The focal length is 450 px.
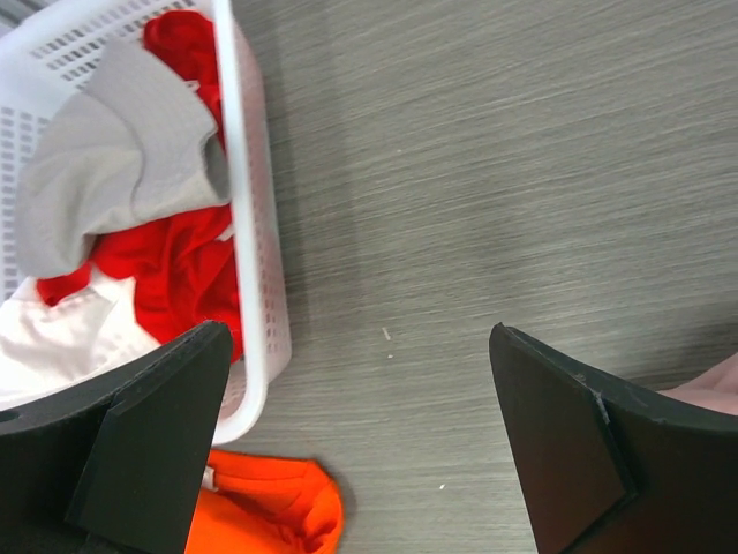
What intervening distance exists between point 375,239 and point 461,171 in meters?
0.085

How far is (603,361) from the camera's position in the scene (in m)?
0.302

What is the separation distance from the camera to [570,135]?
32.2 centimetres

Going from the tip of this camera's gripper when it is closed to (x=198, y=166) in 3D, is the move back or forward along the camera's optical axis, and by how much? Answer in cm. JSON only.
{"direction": "forward", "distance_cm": 10.4}

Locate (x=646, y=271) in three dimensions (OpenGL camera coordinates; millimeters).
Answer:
(184, 5, -298)

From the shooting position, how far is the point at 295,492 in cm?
35.8

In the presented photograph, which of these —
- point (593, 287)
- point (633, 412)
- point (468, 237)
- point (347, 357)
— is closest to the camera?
point (633, 412)

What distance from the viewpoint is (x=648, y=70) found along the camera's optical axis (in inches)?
12.13

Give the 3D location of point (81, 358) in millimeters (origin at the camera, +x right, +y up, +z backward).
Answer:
(-238, -65, -369)

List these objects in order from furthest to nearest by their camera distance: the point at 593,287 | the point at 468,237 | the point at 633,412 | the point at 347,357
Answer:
1. the point at 347,357
2. the point at 468,237
3. the point at 593,287
4. the point at 633,412

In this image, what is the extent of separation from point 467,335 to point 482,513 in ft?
0.412

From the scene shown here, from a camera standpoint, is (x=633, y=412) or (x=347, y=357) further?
(x=347, y=357)

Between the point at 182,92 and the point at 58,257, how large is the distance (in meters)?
0.140

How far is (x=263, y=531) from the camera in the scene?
332 mm

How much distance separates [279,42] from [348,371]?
11.87 inches

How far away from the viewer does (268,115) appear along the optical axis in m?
0.408

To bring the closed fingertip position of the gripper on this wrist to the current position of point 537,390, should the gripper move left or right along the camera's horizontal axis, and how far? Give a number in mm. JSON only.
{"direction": "right", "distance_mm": 44}

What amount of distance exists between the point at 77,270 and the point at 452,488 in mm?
332

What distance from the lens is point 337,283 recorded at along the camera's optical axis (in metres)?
0.371

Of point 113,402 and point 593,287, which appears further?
point 593,287

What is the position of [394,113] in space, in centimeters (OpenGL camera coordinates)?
(2.0, 13.5, -36.8)

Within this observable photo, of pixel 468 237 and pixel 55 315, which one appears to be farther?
pixel 55 315

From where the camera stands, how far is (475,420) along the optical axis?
0.326 meters

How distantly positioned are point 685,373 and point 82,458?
329mm

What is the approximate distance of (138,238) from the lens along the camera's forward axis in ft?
0.980

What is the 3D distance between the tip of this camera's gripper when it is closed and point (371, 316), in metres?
0.210

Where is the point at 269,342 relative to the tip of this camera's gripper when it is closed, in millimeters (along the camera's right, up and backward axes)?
(-66, -25, -164)
